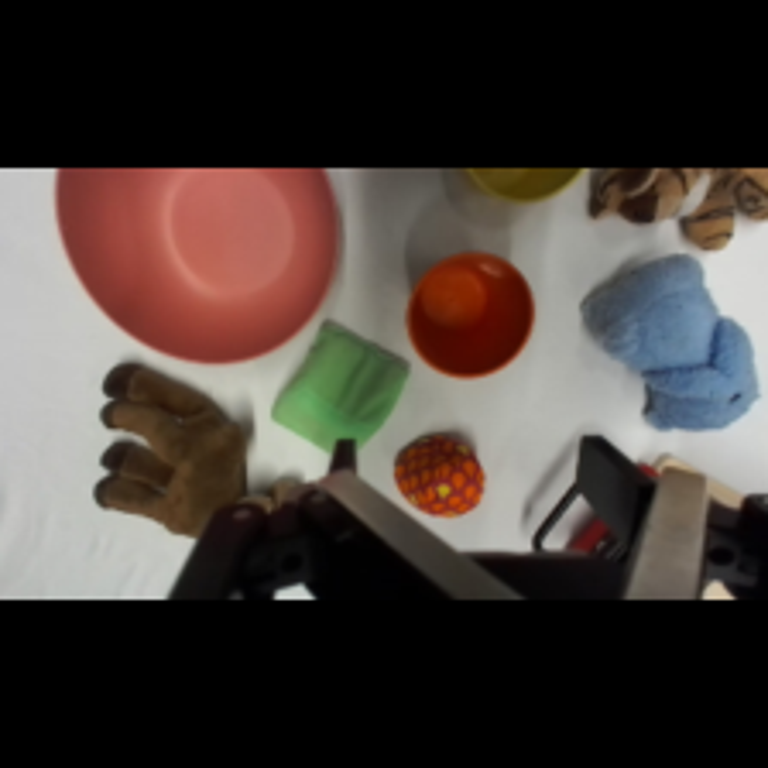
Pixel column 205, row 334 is 3 centimetres above the tabletop.
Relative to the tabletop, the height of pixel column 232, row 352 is 5 centimetres.
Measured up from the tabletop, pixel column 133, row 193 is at 2 centimetres.
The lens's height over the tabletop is 34 centimetres.
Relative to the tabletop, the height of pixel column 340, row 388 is 4 centimetres.
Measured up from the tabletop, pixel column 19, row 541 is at 0 centimetres.
